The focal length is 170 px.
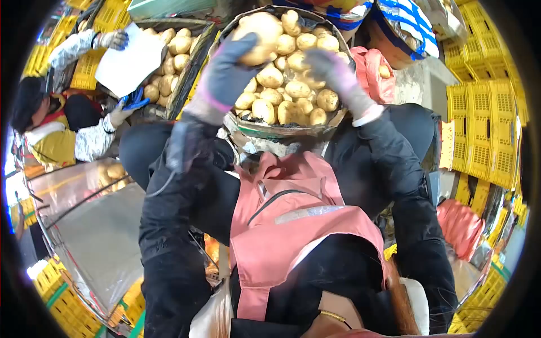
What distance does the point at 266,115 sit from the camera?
19.17 inches

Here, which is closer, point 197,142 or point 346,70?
point 197,142

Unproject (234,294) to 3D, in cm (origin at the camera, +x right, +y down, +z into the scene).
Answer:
(-4.5, 15.8, 16.6)

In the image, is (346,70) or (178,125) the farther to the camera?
(346,70)

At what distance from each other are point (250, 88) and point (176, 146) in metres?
0.41

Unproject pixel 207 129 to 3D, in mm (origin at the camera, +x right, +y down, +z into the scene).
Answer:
(-91, -52, 232)

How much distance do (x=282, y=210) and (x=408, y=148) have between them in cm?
29.8

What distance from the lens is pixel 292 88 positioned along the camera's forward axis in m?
0.53

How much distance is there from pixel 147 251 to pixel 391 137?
457 mm

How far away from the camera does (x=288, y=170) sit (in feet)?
2.25

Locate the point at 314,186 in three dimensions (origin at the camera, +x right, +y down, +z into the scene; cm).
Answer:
(11.3, 5.5, 44.4)

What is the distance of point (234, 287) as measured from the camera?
6.91 inches

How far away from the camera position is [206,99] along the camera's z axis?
0.21 m

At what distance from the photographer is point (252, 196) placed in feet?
1.42

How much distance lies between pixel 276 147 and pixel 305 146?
0.423 feet

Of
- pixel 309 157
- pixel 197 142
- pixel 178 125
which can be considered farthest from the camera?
pixel 309 157

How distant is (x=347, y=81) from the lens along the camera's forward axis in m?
0.27

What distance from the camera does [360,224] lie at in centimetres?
20.2

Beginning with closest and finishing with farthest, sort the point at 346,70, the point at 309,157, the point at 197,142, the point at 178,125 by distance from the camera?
the point at 178,125 → the point at 197,142 → the point at 346,70 → the point at 309,157

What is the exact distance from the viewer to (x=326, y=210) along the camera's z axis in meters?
0.29

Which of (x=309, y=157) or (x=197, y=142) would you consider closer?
(x=197, y=142)

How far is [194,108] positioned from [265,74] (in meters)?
0.38

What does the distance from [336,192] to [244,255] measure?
0.29 meters
